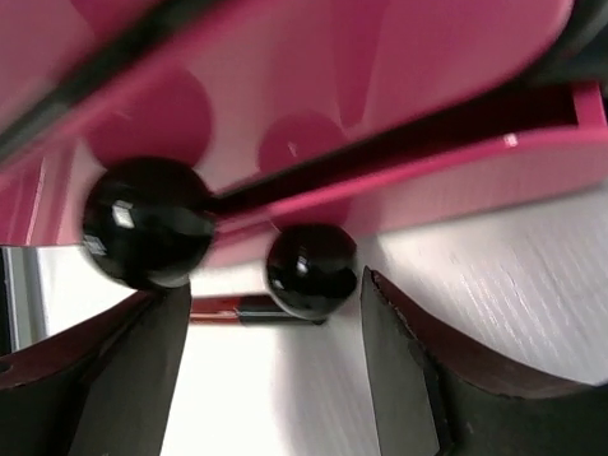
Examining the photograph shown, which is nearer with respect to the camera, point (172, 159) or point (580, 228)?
point (172, 159)

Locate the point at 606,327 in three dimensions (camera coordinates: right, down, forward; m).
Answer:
(0.080, 0.026, 0.132)

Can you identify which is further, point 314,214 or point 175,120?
point 314,214

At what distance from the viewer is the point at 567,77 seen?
9.7 cm

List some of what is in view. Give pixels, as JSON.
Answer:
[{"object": "pink drawers", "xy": [398, 27]}]

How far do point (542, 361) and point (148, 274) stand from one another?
4.31 inches

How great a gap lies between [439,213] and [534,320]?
0.04 meters

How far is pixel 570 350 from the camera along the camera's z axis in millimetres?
137

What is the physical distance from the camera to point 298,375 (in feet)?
0.64

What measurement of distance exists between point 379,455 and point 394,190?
0.10 m

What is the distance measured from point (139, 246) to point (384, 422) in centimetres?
6.6

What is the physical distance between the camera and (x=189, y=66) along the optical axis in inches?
3.17

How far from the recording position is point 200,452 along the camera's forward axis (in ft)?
0.74

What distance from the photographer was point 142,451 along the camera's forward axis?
10.4cm

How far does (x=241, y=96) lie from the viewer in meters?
0.09

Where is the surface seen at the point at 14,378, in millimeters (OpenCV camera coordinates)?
(-40, 21, 68)

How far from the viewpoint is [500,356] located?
8.6 centimetres

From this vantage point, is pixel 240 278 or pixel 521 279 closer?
pixel 521 279
